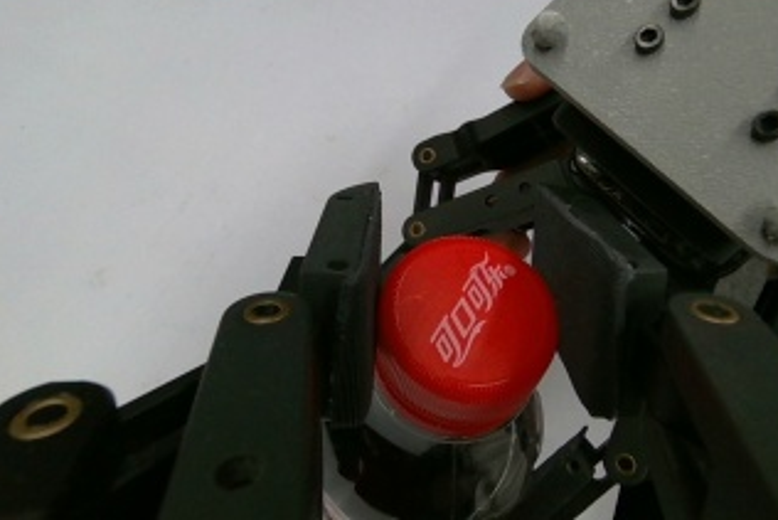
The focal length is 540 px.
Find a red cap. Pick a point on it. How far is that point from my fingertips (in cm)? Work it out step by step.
Where the fingertips would meet: at (466, 259), depth ~ 11.4 cm
Red cap: at (466, 309), depth ~ 9.0 cm
Ahead = object depth - fingertip depth = 9.0 - 11.4 = -2.4 cm
Right of the fingertips ~ -0.2 cm
Down from the fingertips ~ 0.7 cm
Total distance = sqrt(ahead**2 + right**2 + down**2) = sqrt((-2.4)**2 + (-0.2)**2 + 0.7**2) = 2.5 cm
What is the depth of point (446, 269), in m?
0.094
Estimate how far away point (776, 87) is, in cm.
8.1
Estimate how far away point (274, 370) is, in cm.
6.3
